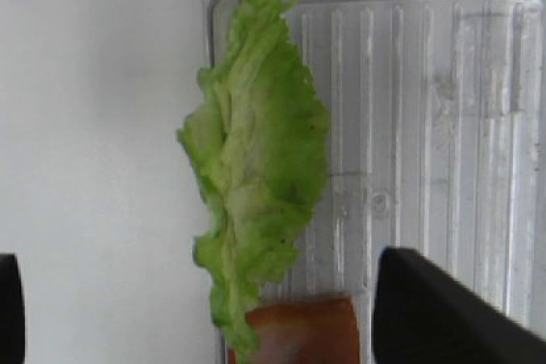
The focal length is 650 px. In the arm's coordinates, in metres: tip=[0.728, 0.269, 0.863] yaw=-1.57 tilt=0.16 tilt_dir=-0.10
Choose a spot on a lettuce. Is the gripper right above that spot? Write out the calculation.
Lettuce: pixel (254, 141)
Going straight down, the gripper lands at: (185, 138)
Error right in the image ~ 0.024 m
Error up in the image ~ 0.004 m
Image right, in the arm's axes = (cos(yaw), sin(yaw)) = (cos(-1.57), sin(-1.57)) = (0.001, -1.000)
Image up, in the arm's axes = (-sin(yaw), cos(yaw)) = (1.000, 0.001)
Move = error right * image right + error up * image up = 0.024 * (0.001, -1.000) + 0.004 * (1.000, 0.001) = (0.004, -0.024) m
Target = tip + move = (0.728, 0.269) + (0.004, -0.024) = (0.732, 0.245) m
Length of the move = sqrt(0.004**2 + (-0.024)**2) = 0.024 m
Lined up (within 0.02 m)? 0.024 >= 0.02, so no
